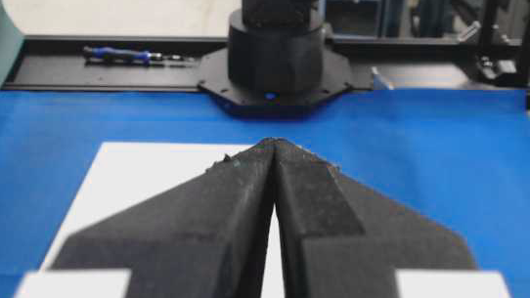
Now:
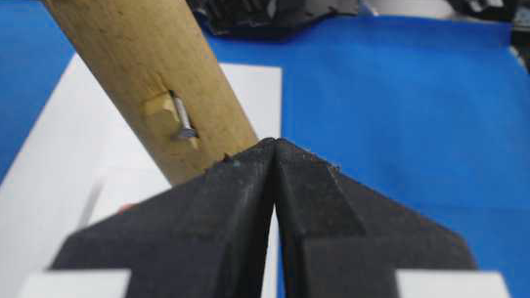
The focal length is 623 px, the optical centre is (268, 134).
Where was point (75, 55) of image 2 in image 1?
[104, 142]
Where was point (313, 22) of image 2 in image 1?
[329, 100]
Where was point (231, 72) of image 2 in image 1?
hidden
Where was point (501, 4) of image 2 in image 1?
[514, 70]
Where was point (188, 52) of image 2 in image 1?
moved
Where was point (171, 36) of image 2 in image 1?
moved
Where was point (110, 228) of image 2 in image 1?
on the gripper
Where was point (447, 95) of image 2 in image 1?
[466, 164]
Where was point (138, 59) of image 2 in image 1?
moved
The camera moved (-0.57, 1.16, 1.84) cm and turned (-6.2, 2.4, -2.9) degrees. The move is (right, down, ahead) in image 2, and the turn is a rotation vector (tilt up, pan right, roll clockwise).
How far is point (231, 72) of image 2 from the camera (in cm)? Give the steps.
Match in image 1: hidden, so can't triangulate
Depth by eye ≈ 66.4 cm
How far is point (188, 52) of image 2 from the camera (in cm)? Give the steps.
Match in image 1: it moved, so can't triangulate
Depth by eye ≈ 19.1 cm
